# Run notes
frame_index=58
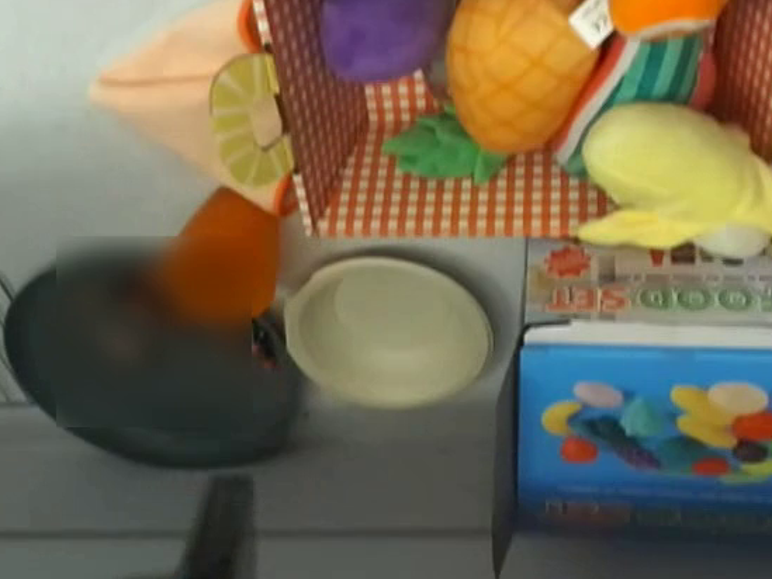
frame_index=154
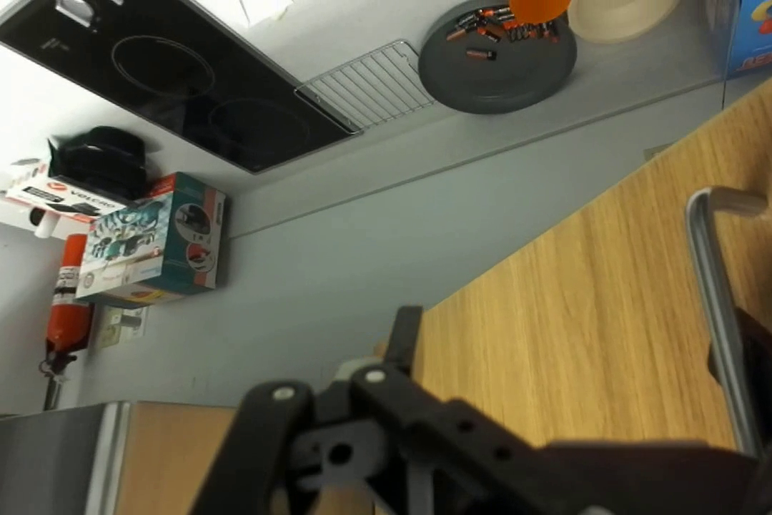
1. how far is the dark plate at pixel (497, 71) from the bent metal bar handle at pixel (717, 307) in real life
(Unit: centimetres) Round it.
83
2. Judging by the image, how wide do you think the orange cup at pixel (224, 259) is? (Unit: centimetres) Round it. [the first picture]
8
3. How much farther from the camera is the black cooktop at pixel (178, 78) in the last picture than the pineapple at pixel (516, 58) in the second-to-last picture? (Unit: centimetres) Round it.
36
